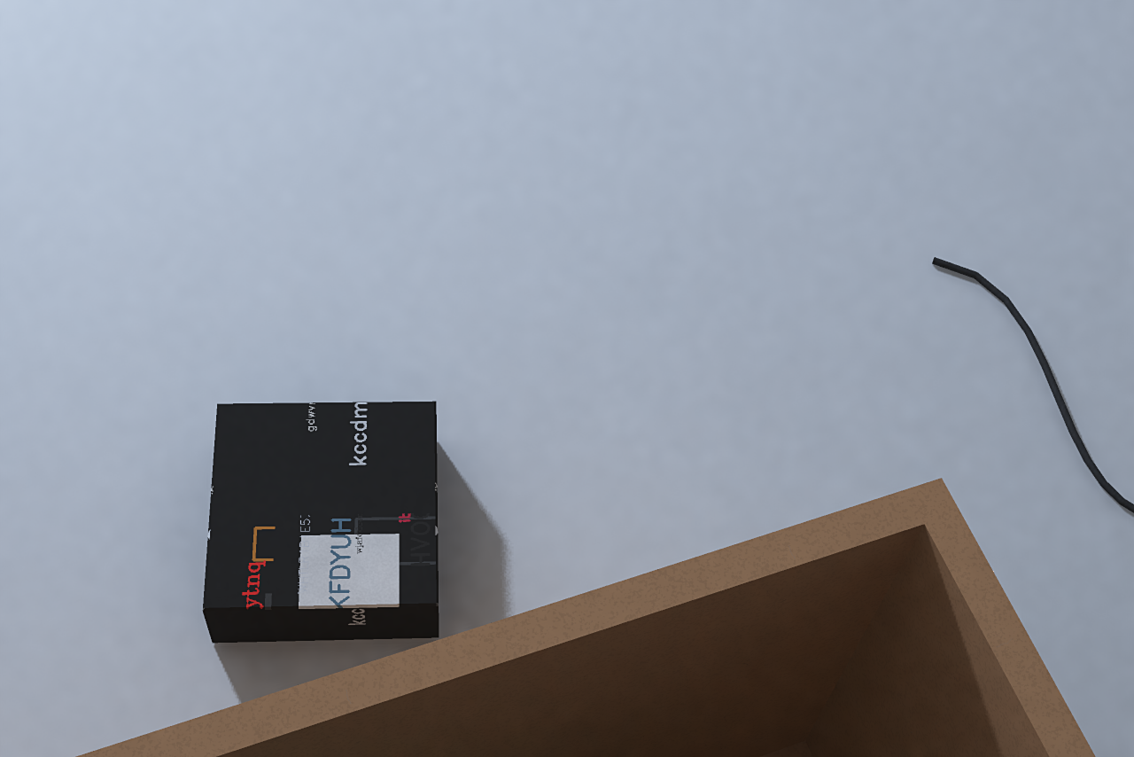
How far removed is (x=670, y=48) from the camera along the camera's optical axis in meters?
0.744

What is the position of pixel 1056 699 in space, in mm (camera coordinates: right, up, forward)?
(121, -80, 407)

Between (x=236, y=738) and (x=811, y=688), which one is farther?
(x=811, y=688)

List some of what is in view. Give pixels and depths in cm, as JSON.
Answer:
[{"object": "box", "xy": [323, 522], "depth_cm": 57.5}]

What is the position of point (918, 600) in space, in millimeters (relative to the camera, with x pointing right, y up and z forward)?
(96, -61, 448)

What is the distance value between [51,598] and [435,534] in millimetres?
140

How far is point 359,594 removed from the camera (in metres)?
0.562

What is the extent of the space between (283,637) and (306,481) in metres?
0.055

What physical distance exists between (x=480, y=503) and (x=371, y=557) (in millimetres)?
60

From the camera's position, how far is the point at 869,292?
2.229ft

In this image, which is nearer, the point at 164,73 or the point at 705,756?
the point at 705,756

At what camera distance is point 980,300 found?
2.234ft

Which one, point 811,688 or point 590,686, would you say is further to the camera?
point 811,688

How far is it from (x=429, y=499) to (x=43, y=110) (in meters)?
0.264

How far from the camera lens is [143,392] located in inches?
24.88

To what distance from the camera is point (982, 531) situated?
0.623 m

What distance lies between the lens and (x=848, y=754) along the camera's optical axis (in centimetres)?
53.4

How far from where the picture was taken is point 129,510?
0.605 meters
